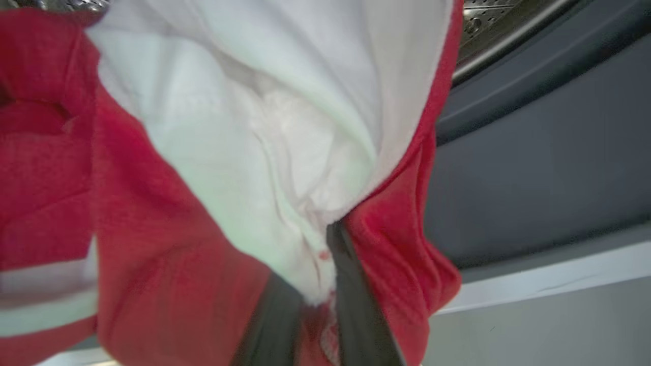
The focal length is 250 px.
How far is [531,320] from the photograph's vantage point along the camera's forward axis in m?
0.418

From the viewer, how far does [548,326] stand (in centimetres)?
42.0

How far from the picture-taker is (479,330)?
394 mm

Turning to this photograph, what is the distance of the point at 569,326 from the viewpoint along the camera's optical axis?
1.395 feet

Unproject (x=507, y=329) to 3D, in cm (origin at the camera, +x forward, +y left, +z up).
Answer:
(40.3, -30.5, -25.2)

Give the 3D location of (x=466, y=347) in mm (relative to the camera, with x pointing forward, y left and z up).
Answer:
(377, -219, -263)

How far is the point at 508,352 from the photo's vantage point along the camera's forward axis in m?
0.386

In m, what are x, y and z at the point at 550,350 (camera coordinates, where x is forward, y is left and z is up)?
(0.400, -0.382, -0.292)

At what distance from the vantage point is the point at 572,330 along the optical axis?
0.422 meters

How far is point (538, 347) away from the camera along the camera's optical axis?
39.8 centimetres

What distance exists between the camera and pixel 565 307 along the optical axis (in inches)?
17.41

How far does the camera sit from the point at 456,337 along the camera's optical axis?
38.1 centimetres
